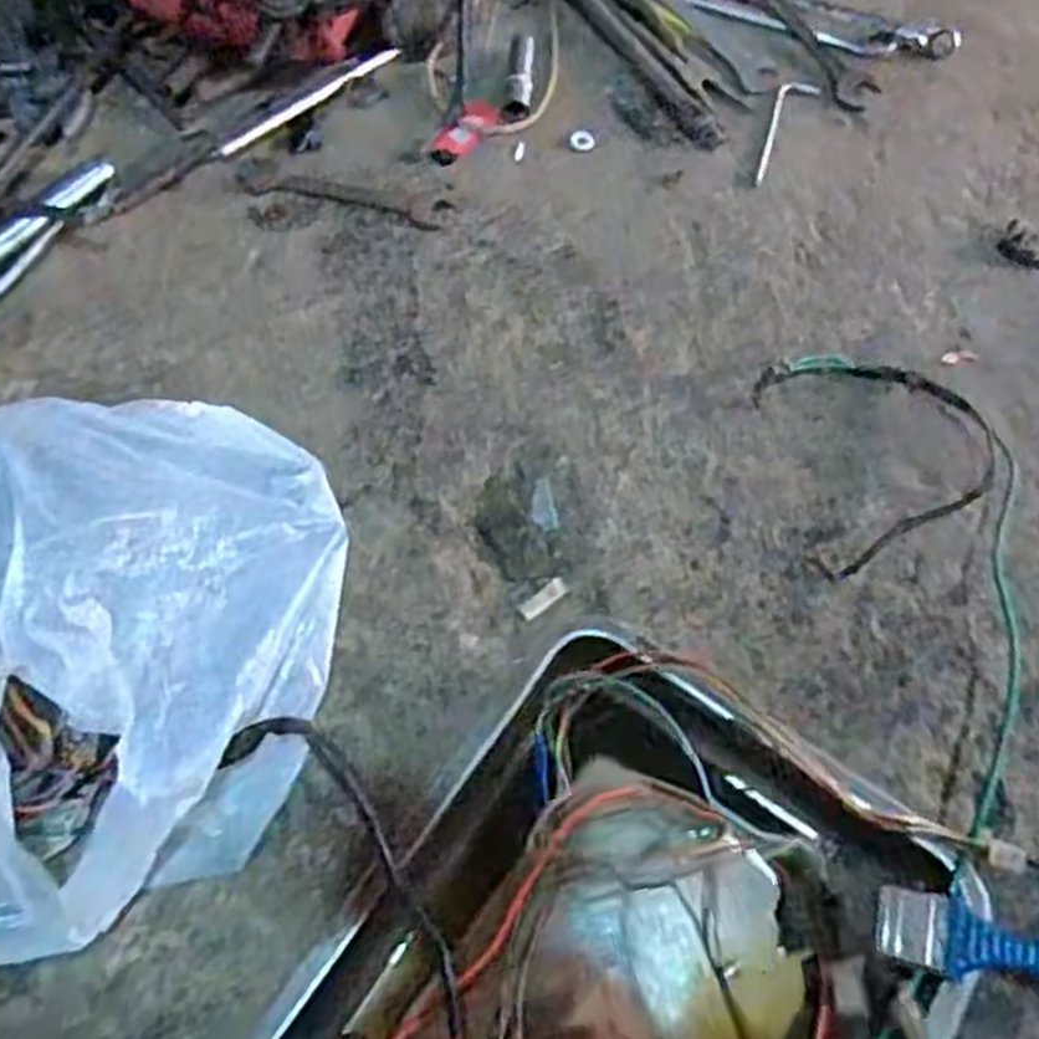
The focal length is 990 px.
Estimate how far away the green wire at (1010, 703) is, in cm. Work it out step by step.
Edges: (803, 356), (989, 836)
Actual size: about 31.9 cm
Apparent size = sqrt((989 - 803)^2 + (836 - 356)^2) = 515 px
Distance = focal length * actual size / apparent size = 990 * 31.9 / 515 = 61.3 cm
